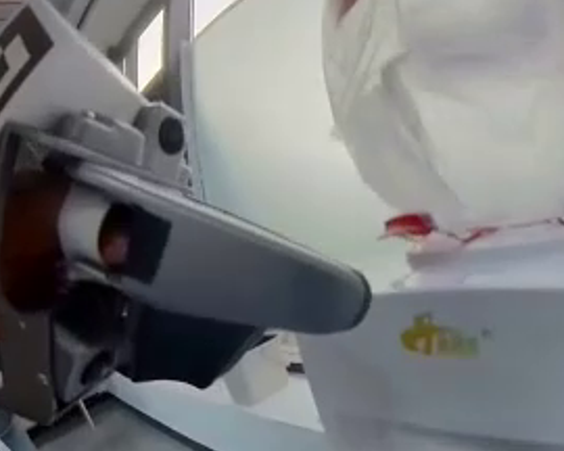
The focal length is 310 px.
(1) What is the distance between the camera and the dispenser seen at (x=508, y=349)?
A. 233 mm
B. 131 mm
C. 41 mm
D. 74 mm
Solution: B
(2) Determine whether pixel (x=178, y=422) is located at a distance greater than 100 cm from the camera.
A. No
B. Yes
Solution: B
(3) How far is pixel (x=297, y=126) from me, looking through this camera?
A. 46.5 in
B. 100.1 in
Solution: A
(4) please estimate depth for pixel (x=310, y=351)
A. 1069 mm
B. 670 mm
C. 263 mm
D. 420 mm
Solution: C
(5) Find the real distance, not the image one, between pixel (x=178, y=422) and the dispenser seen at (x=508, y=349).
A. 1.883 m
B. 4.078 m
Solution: A
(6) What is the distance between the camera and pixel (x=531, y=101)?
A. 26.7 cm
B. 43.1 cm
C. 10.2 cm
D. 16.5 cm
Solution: D
